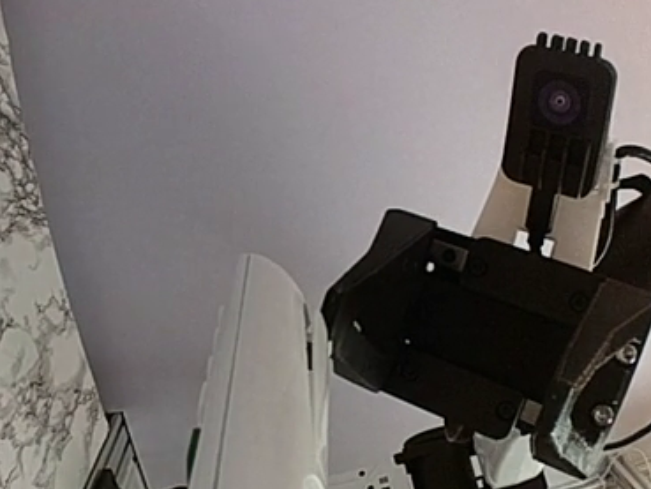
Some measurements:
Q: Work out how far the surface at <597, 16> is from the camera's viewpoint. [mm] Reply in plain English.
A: Close to 693 millimeters.
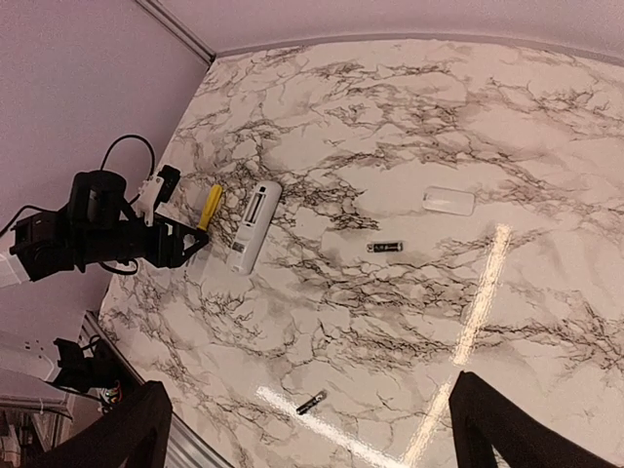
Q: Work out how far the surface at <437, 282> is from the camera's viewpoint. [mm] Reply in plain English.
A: Close to 347 millimeters.
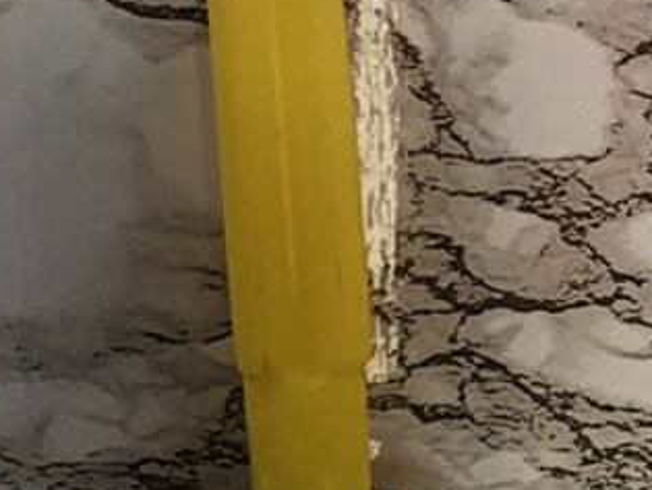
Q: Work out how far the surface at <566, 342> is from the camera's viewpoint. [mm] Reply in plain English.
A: Close to 103 millimeters.
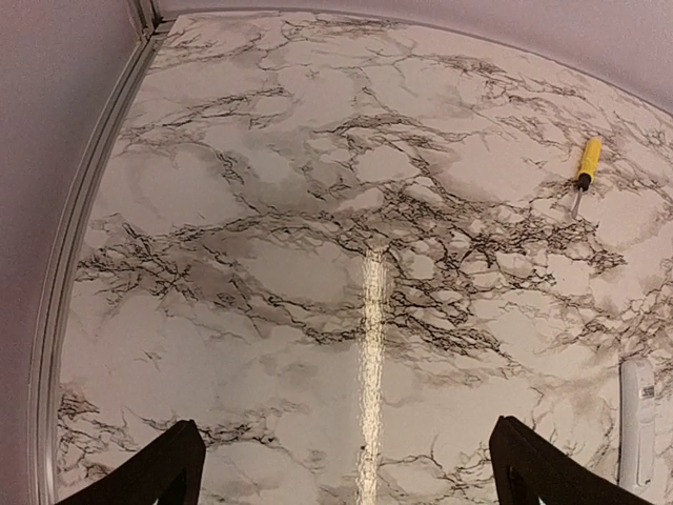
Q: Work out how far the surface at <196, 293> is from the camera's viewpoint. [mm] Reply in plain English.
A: Close to 254 millimeters.
